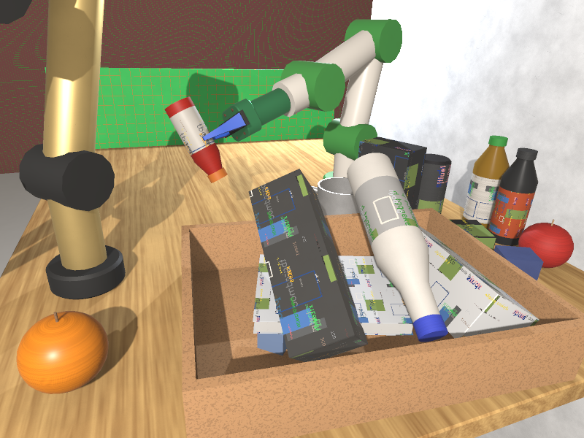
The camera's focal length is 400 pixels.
Out of the spot at pixel column 579, row 339 and the bottle located at column 486, row 181, closest to the camera is the spot at pixel column 579, row 339.
The camera is separated from the box located at column 305, row 271 by 40.8 centimeters.
Looking through the camera, the spot at pixel column 241, row 312 is about 51.0 centimeters away.
Along the camera's viewing axis, the spot at pixel column 7, row 279 is 56.2 centimeters out.
The 3D distance between the bottle located at column 486, row 181 and the spot at pixel column 41, row 283 comes to 73.9 centimeters.
The real-world distance between the spot at pixel column 241, row 312 and the box located at column 305, row 271 is approximately 14.4 centimeters.
